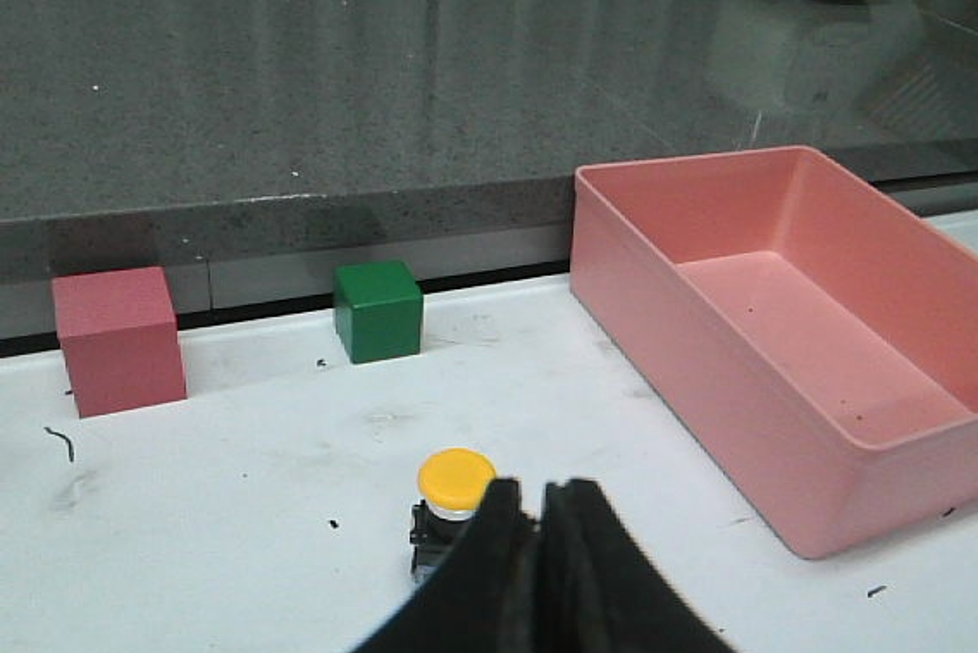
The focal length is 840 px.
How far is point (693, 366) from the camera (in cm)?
53.5
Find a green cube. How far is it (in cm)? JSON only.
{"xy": [376, 295], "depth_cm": 55.3}
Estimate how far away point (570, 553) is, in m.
0.10
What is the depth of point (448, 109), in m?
0.70
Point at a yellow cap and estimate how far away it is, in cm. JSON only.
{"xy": [453, 479], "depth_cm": 40.1}
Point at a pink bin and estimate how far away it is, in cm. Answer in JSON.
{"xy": [866, 376], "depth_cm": 64.2}
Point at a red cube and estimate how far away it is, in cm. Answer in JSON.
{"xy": [116, 317], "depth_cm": 48.1}
